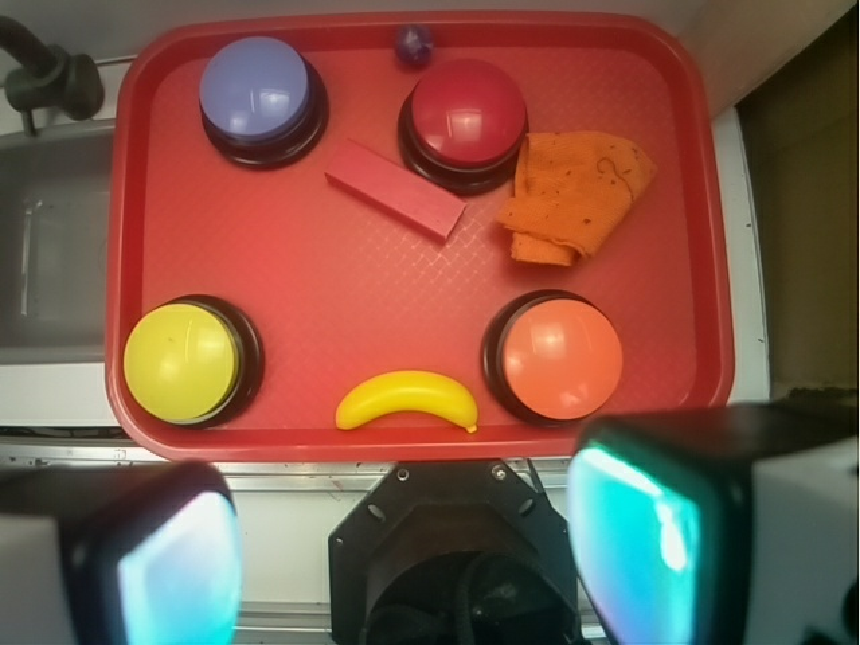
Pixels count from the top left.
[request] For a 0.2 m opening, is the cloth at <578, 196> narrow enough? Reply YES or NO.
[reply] YES
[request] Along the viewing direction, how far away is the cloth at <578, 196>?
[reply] About 28.4 cm from the camera.
